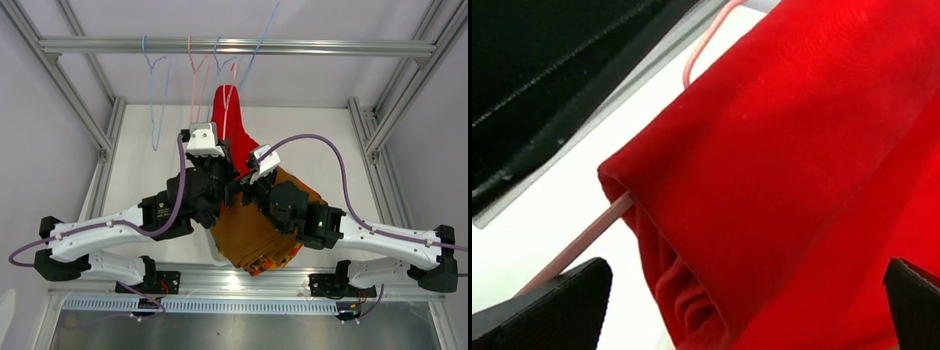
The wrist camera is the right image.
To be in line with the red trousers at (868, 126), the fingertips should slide 48 millimeters to the right.
